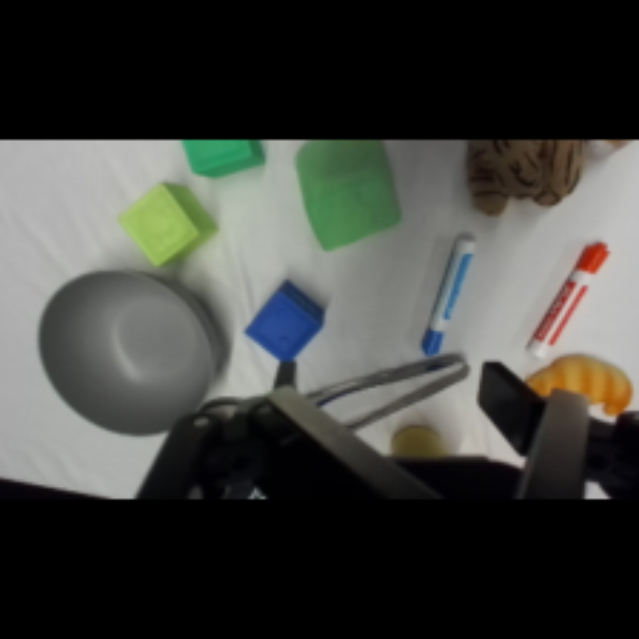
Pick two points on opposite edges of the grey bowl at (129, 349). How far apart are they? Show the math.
Real span ~ 16.7 cm
Edge pixels: (56, 296), (201, 397)
Span in the image = sqrt((201 - 56)**2 + (397 - 296)**2) = 177 px
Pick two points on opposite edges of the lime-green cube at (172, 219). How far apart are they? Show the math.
Real span ~ 7.3 cm
Edge pixels: (137, 247), (198, 200)
Span in the image = sqrt((198 - 137)**2 + (247 - 200)**2) = 77 px
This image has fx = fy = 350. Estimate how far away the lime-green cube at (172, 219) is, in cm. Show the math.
Distance = focal length * real span / span in the image = 350 * 7.3 / 77 = 33.2 cm
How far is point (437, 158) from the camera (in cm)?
32.3
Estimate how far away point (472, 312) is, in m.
0.360
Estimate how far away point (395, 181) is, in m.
0.330
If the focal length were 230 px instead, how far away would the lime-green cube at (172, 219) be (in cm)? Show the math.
Distance = focal length * real span / span in the image = 230 * 7.3 / 77 = 21.8 cm
